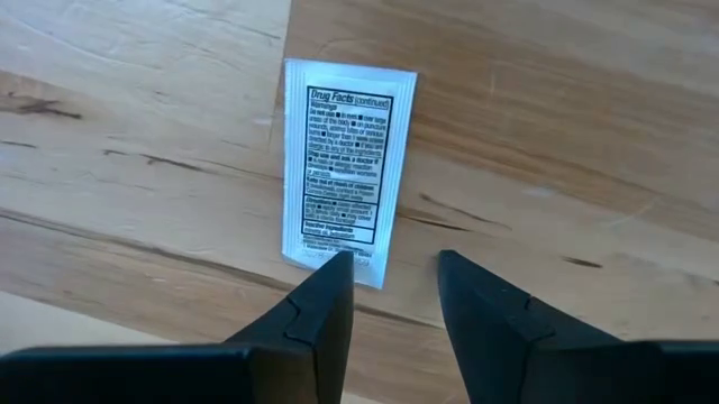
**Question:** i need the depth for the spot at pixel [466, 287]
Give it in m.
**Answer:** Close to 0.082 m.

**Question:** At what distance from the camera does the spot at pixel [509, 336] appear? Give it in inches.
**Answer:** It's about 2.5 in away.

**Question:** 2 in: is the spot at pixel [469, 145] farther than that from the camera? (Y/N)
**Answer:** Y.

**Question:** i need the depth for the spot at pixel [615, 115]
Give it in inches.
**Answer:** Estimated at 3.1 in.

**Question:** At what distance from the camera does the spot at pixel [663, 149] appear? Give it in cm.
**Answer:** Close to 8.1 cm.

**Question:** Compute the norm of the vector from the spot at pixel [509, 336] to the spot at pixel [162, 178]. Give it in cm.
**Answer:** Approximately 9.6 cm.

